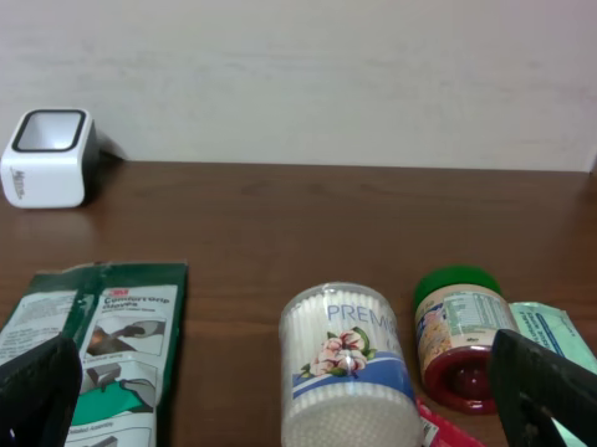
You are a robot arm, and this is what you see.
What's the forward offset of the green packet at (108, 303) from the fingertips along the tool axis (cm)? A rough figure will do. Format: JSON
=> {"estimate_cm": 19}
Which way should I jog the tool to line it up with the green packet at (108, 303), left or right? Format: JSON
=> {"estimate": "left"}
